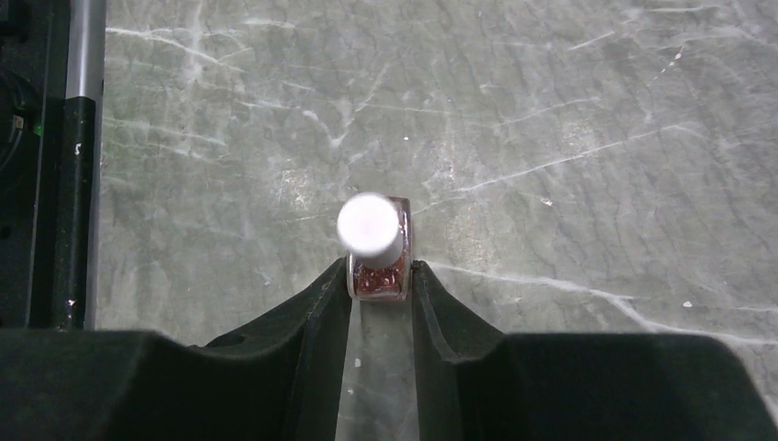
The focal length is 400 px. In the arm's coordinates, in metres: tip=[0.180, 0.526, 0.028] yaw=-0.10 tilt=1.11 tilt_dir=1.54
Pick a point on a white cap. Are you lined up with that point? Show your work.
White cap: pixel (368, 218)
Where the gripper would land if lowered straight down: (380, 268)
Offset right in the image ≈ 0.007 m, ignoring height (the point only appears left of the landing spot because of the viewpoint)
Offset up in the image ≈ 0.007 m
Image right, in the arm's axes = (cos(yaw), sin(yaw)) = (cos(-0.10), sin(-0.10)) = (0.995, -0.100)
Image up, in the arm's axes = (-sin(yaw), cos(yaw)) = (0.100, 0.995)
Move = offset right × image right + offset up × image up = 0.007 × (0.995, -0.100) + 0.007 × (0.100, 0.995) = (0.008, 0.006) m
Goal = tip + move = (0.180, 0.526) + (0.008, 0.006) = (0.188, 0.532) m
Distance to move = √(0.008² + 0.006²) = 0.010 m
Lined up (within 0.02 m)? 0.010 < 0.02, so yes
